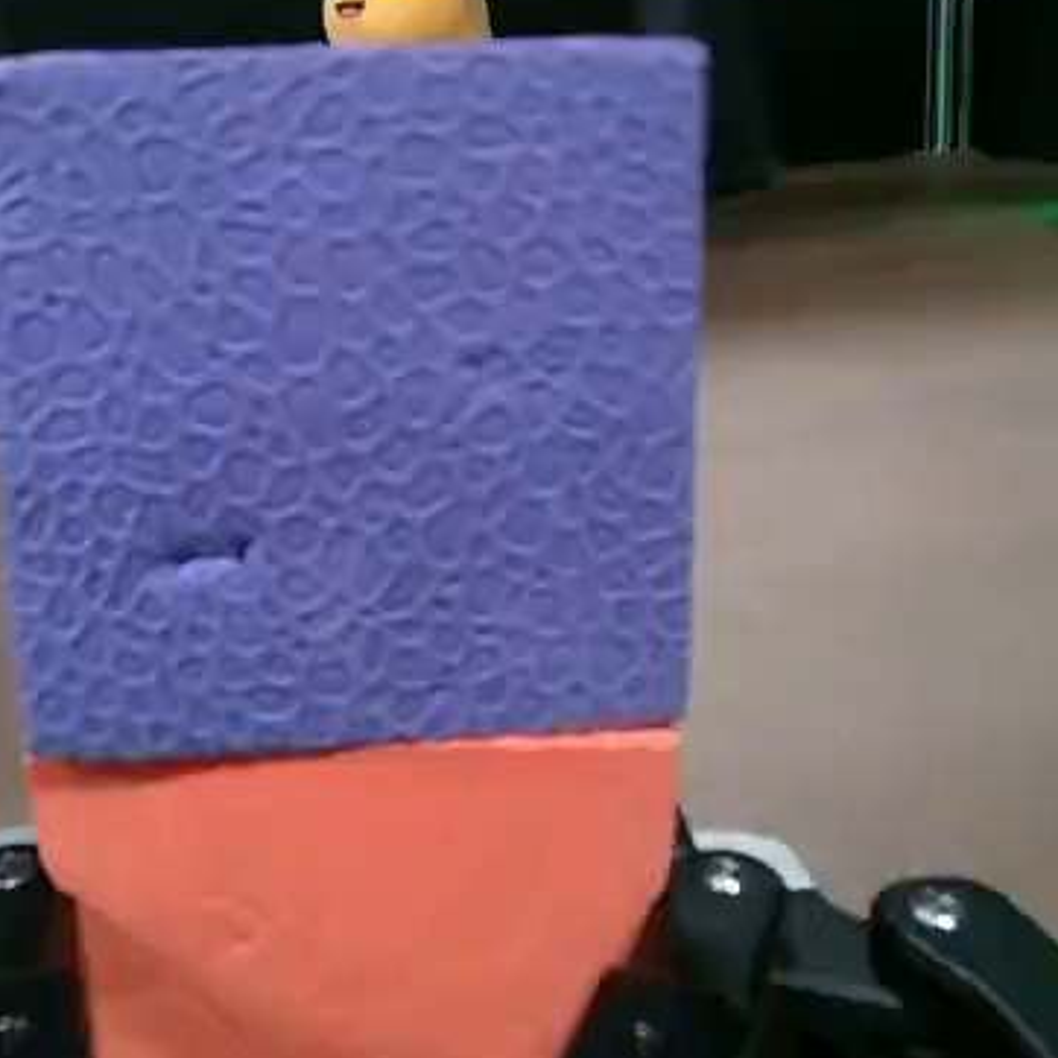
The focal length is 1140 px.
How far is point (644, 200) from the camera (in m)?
0.09
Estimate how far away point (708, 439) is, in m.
0.38
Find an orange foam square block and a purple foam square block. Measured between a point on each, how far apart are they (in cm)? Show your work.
Orange foam square block: pixel (372, 901), depth ≈ 9.9 cm
Purple foam square block: pixel (328, 393), depth ≈ 8.7 cm
Gap across the image ≈ 4.5 cm
Depth gap = 9.9 - 8.7 = 1.2 cm
Straight-line distance = sqrt(gap across the image^2 + depth gap^2) = sqrt(4.5^2 + 1.2^2) = 4.7 cm
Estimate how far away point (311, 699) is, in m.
0.09
